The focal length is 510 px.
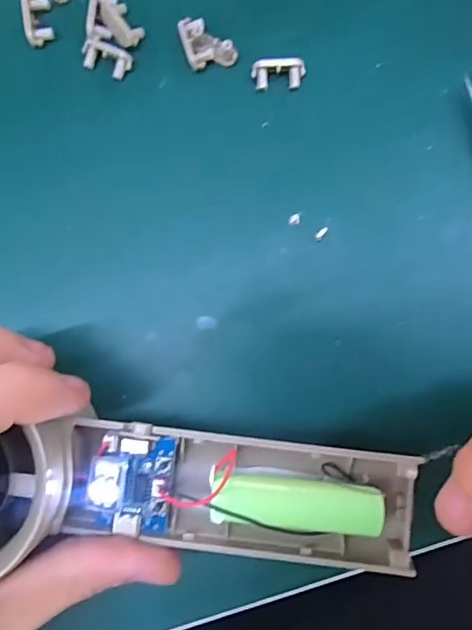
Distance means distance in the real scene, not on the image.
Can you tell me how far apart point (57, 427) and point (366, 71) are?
16.8cm

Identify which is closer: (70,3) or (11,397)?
(11,397)

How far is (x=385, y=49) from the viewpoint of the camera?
0.195 m

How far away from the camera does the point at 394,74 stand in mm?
195

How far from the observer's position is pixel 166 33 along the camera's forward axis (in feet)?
0.646

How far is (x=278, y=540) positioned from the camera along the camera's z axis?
0.156 metres

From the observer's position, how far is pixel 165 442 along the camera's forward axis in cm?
15.8

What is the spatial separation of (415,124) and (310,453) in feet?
0.423

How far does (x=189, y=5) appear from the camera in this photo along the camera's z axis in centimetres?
19.8

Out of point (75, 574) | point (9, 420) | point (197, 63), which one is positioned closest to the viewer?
point (9, 420)

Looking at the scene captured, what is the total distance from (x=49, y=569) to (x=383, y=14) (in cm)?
22.2

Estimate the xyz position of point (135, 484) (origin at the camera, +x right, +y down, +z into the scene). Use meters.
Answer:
(-0.031, 0.052, 0.157)

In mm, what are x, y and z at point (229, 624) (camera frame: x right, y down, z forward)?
(-4, 185, 305)

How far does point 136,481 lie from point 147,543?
0.059 ft

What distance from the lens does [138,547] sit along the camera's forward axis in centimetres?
15.0

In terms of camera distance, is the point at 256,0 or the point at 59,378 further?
the point at 256,0

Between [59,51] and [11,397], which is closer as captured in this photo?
[11,397]

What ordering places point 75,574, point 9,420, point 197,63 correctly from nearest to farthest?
1. point 9,420
2. point 75,574
3. point 197,63

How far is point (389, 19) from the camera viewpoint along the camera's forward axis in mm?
196

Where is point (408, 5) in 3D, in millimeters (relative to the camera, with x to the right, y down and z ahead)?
(65, -118, 196)

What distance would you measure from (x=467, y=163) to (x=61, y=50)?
160 mm

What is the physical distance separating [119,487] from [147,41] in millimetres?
163

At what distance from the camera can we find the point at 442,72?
0.194 metres
